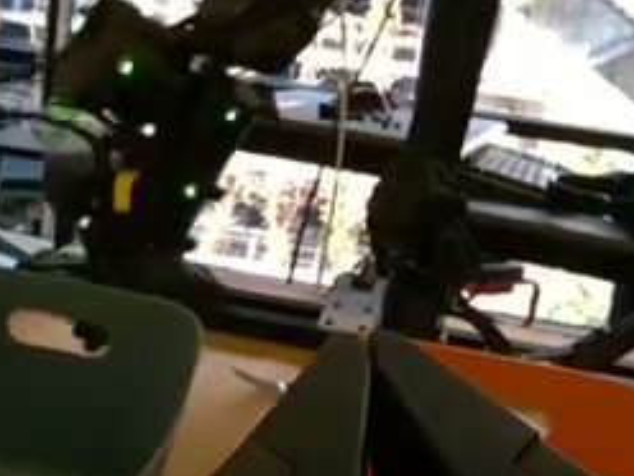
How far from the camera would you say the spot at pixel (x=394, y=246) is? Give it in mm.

739 mm.

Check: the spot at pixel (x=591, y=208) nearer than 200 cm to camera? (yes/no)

Yes.

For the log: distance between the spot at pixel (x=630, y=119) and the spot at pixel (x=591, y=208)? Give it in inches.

89.4 in.

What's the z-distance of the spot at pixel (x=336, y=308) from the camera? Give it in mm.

781 mm.

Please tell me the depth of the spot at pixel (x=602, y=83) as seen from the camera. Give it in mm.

3257 mm.

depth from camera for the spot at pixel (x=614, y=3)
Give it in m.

3.188 m.

